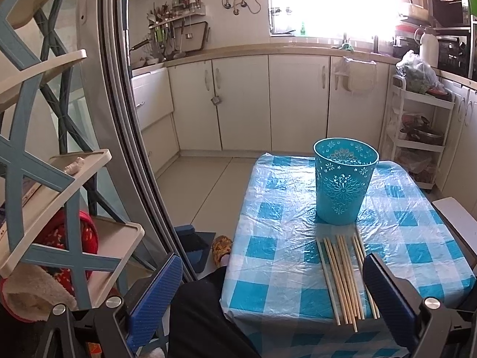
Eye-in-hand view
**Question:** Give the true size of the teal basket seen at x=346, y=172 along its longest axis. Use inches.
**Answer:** 7.5

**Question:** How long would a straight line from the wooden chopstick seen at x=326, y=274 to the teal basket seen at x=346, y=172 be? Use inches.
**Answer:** 7.3

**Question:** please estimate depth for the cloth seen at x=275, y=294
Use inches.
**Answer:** 13.6

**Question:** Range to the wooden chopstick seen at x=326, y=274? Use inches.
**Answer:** 14.6

